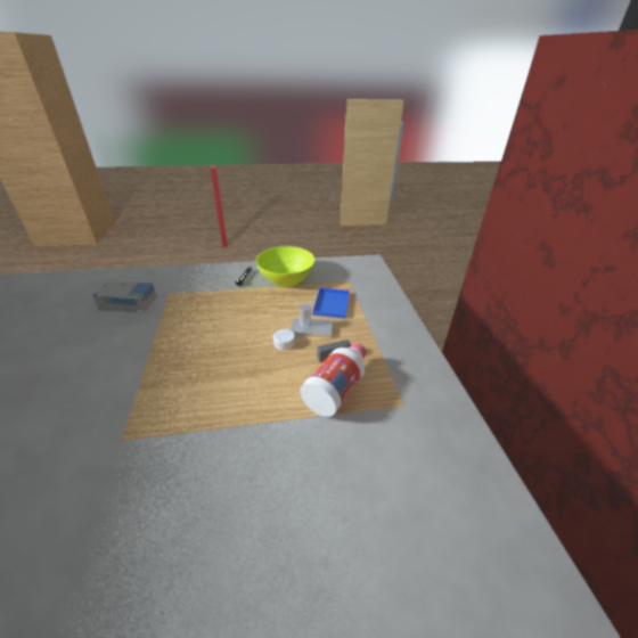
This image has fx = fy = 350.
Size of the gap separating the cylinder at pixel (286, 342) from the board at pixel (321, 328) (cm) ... 0.7
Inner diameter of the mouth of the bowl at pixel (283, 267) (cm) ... 13.2
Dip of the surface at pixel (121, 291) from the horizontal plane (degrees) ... 1
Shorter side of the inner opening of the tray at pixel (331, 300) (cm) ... 6.5
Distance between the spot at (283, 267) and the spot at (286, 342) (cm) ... 29.6
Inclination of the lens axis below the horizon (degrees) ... 37
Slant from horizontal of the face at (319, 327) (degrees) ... 2
